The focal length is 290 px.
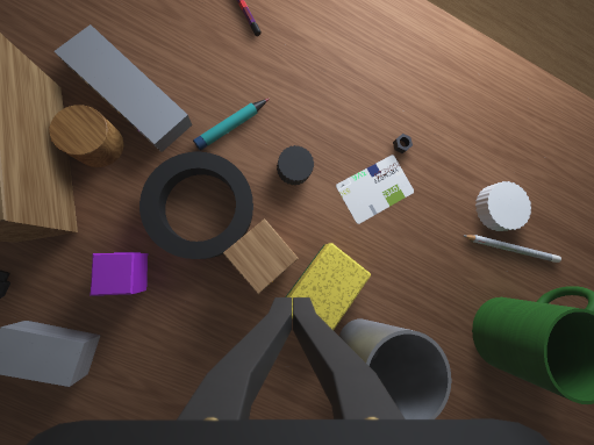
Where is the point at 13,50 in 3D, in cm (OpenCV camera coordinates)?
(-24.3, -14.8, 25.2)

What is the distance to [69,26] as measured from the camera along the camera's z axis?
1.074 ft

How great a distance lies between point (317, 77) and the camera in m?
0.364

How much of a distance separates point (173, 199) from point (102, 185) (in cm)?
7.3

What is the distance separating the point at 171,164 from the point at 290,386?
26.3 centimetres

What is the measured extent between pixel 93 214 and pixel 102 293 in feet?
0.303

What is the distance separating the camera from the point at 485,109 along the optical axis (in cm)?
39.5

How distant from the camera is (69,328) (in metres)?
0.290

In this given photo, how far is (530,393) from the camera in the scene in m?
0.352

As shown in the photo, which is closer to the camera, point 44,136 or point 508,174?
point 44,136

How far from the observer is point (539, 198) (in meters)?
0.389

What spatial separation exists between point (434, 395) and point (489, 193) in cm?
24.5

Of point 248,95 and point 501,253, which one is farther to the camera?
point 501,253

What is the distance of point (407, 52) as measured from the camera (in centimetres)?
38.8

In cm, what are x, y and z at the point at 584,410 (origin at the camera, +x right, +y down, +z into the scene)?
(35.1, 23.0, 35.9)

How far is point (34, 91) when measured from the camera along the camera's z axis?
10.67 inches
